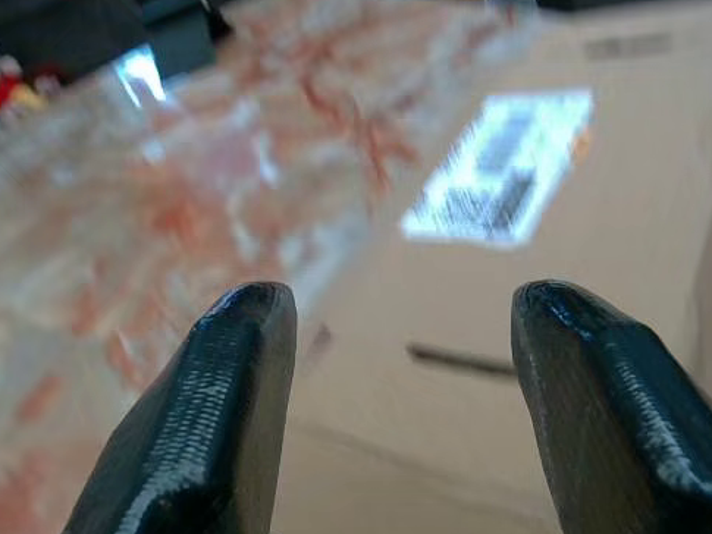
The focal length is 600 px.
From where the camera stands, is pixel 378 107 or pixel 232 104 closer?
pixel 378 107

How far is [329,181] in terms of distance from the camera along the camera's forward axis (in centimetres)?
32.7

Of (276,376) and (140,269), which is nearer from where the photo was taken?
(276,376)

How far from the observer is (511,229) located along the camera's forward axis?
0.238 meters

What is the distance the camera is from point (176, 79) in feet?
1.883

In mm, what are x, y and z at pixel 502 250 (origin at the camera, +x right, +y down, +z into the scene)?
(57, -7, 231)

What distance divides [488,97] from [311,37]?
0.260 m

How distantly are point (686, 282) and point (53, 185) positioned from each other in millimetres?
465

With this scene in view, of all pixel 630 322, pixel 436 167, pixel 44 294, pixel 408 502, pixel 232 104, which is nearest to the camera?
pixel 630 322

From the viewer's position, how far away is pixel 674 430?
0.194 ft

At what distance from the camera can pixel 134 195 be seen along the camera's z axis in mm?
408

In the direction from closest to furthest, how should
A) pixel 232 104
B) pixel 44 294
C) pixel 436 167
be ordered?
pixel 436 167 → pixel 44 294 → pixel 232 104

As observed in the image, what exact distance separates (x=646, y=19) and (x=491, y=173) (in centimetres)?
15.0

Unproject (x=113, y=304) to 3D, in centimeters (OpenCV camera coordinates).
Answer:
(-12.6, 1.9, 31.1)

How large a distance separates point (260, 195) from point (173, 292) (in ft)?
0.258

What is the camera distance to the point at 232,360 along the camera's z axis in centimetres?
6.9

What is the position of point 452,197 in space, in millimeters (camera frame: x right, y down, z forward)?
(44, -32, 270)

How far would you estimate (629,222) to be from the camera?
0.709 ft

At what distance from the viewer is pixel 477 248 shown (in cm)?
23.8

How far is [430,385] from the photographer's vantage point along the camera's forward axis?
0.197 m

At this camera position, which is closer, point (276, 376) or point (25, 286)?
point (276, 376)

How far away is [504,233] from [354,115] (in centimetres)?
17.6

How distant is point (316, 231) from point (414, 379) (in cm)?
11.7
